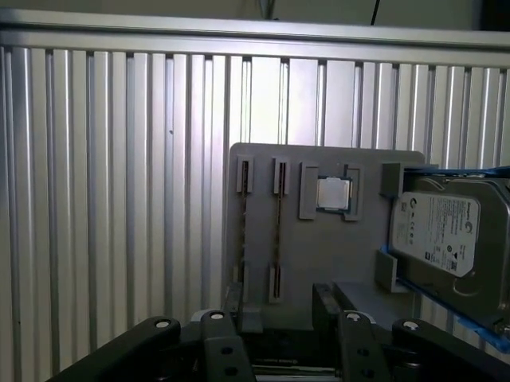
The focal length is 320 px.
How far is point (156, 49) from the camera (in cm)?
31.7
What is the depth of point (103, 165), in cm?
32.4
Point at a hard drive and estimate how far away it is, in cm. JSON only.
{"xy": [450, 220], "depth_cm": 23.9}
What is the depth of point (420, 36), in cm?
32.5
